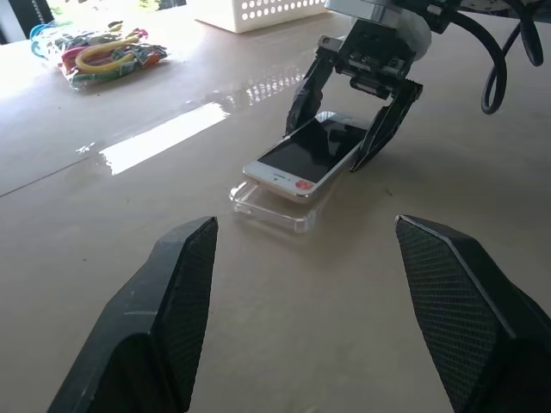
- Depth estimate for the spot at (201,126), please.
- roughly 12.3 in
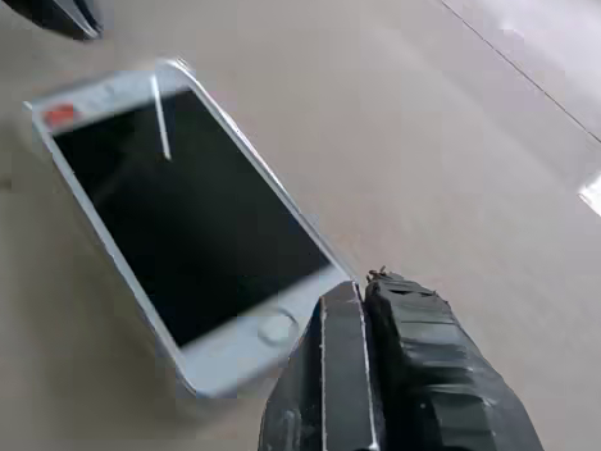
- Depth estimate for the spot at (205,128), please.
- roughly 7.2 in
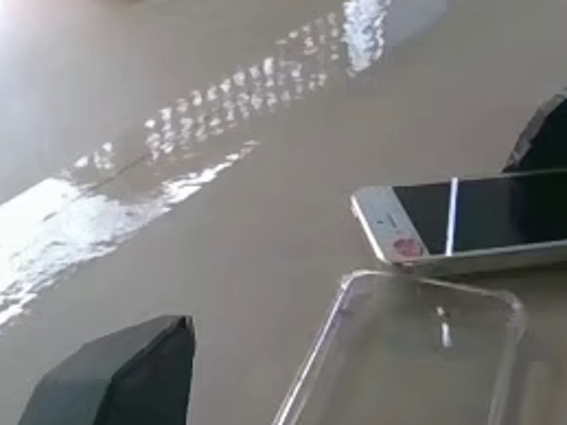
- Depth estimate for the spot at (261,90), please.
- roughly 16.1 in
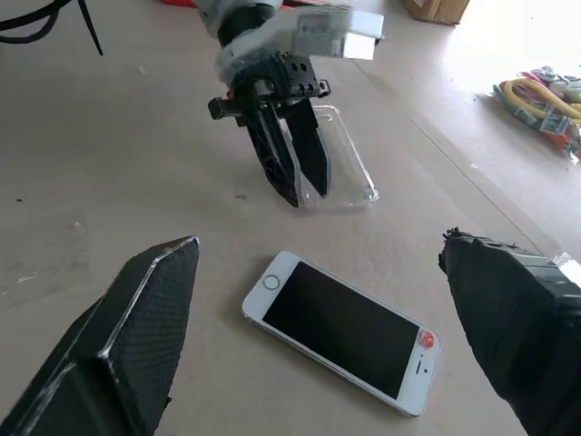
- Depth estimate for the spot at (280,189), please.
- roughly 10.5 in
